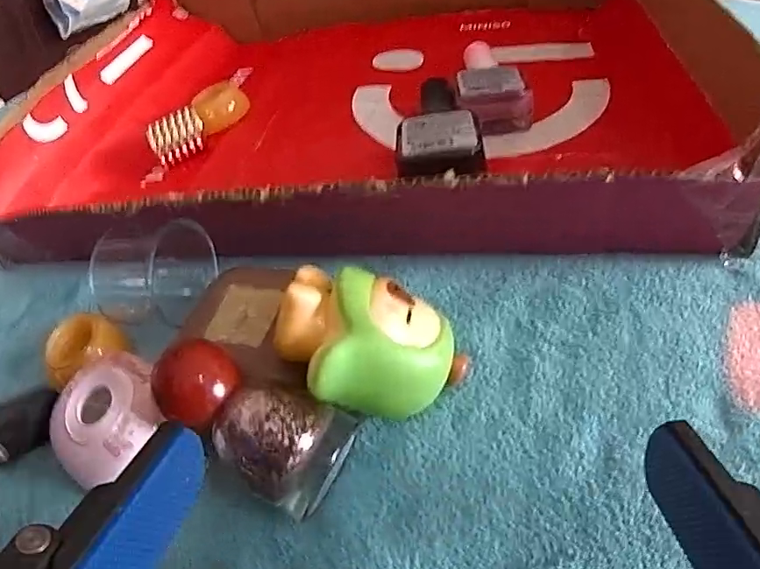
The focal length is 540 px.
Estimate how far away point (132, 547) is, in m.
0.073
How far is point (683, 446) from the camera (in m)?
0.090
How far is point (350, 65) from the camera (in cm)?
32.4
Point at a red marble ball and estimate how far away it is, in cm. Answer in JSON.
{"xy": [194, 377], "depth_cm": 12.6}
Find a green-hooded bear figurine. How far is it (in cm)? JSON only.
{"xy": [379, 354], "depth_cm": 12.7}
